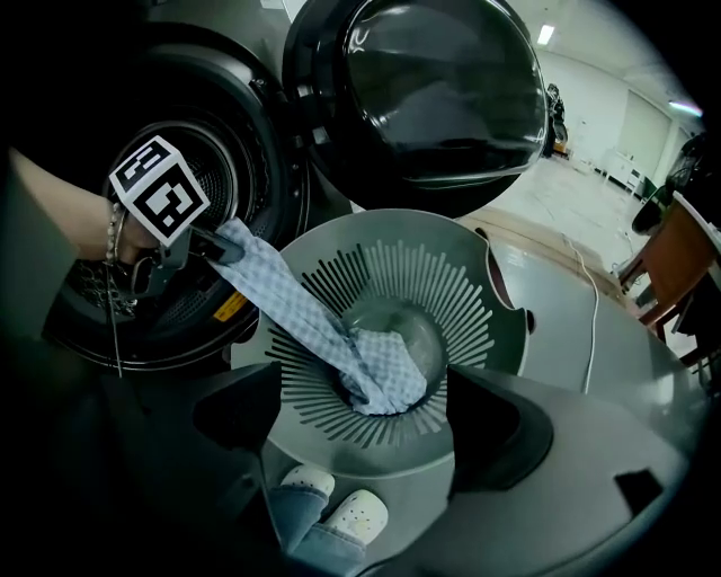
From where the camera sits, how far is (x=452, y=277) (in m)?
0.265

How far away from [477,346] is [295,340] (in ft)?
1.029

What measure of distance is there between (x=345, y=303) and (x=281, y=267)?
21.8cm

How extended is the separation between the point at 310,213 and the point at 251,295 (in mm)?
173

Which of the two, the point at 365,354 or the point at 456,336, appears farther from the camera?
the point at 365,354

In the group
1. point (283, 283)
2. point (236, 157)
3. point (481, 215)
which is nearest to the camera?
point (283, 283)

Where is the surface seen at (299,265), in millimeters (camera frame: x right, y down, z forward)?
(-110, -36, 296)

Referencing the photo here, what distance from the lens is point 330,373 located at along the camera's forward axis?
0.366m

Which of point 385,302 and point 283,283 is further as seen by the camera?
point 385,302

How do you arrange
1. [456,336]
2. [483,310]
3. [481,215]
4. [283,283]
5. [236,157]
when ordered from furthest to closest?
[481,215] > [236,157] > [456,336] > [283,283] > [483,310]

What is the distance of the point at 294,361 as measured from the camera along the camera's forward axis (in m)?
0.289

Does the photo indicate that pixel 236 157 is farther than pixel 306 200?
Yes

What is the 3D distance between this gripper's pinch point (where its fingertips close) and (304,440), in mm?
121

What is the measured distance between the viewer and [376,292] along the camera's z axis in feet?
1.430

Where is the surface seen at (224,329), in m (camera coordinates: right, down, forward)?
(-0.240, 0.079, 0.249)

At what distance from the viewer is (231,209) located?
0.499 m

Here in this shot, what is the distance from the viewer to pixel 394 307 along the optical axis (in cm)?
45.7

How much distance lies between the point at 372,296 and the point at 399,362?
0.602 feet

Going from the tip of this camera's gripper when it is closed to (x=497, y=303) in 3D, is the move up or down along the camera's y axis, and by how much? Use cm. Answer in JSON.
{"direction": "up", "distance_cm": 3.0}

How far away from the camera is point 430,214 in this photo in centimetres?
22.7

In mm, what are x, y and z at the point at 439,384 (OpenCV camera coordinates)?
(166, 206, 303)

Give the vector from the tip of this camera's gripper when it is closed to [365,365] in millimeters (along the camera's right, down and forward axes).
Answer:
(19, 113, 223)

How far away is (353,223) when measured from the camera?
28.3 cm

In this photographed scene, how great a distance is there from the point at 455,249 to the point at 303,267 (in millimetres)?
259

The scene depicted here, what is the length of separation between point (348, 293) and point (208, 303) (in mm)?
294

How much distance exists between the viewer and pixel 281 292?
0.256 meters

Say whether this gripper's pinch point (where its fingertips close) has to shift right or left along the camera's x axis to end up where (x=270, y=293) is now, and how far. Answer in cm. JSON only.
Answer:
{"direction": "left", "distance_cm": 13.3}
